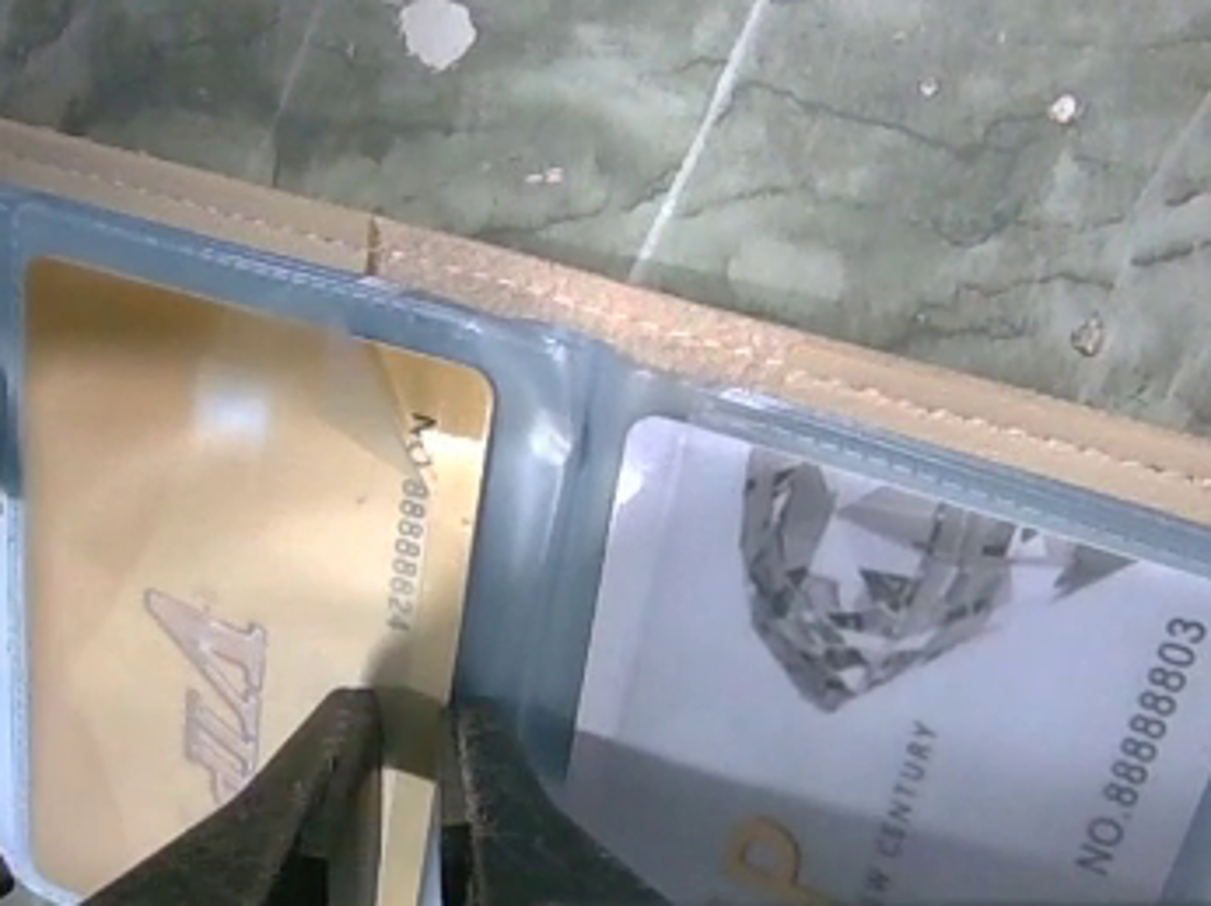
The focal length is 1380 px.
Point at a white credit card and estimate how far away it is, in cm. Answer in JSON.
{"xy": [869, 694], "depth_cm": 12.2}
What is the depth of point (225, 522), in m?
0.151
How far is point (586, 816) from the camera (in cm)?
14.1
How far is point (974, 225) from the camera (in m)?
0.113
